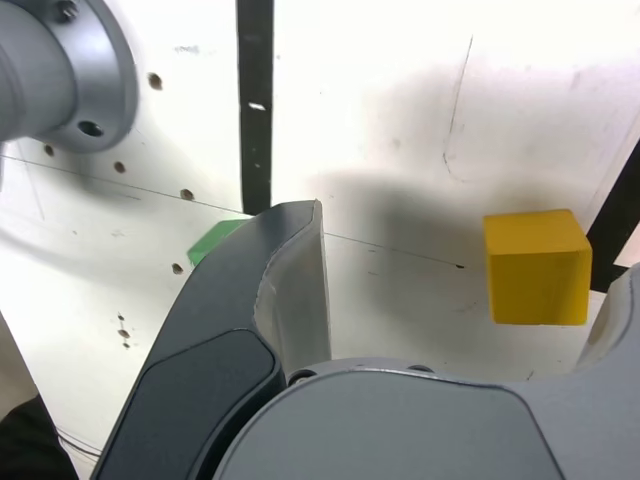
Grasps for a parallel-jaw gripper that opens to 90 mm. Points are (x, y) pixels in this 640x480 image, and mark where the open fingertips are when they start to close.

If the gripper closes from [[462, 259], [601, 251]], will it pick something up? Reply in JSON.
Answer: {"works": true}

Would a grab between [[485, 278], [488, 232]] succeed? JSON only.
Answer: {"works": false, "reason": "too_narrow"}

